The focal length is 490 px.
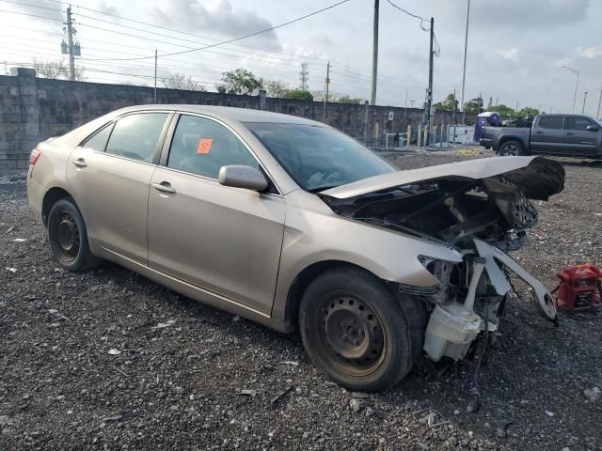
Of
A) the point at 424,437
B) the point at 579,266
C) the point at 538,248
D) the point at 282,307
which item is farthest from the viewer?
the point at 538,248

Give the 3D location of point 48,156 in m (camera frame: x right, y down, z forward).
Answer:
(-2.42, -0.66, 4.73)

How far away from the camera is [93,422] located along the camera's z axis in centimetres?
261

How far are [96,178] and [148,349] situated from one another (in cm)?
164

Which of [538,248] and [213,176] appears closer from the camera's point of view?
[213,176]

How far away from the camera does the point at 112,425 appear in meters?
2.59

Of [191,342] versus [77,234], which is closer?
[191,342]

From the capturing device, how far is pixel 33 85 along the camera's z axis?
514 inches

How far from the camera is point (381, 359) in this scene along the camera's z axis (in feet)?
9.29

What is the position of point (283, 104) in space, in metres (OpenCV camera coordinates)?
(-0.75, -5.24, 21.39)

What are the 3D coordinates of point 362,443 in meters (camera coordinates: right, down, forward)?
(0.32, 1.12, 2.54)

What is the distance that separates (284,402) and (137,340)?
4.12ft

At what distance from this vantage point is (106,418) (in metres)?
2.64

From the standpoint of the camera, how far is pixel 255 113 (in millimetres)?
4047

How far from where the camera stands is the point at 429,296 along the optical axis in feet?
9.05

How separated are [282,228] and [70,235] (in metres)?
2.55

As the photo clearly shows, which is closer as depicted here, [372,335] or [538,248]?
[372,335]

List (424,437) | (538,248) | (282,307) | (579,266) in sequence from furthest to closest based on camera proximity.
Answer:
1. (538,248)
2. (579,266)
3. (282,307)
4. (424,437)

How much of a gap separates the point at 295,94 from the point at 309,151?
35.0 metres

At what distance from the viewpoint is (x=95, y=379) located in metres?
3.01

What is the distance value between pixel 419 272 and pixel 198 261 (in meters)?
1.59

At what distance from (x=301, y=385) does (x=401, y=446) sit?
2.39ft

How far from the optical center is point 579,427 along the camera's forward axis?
2715 mm
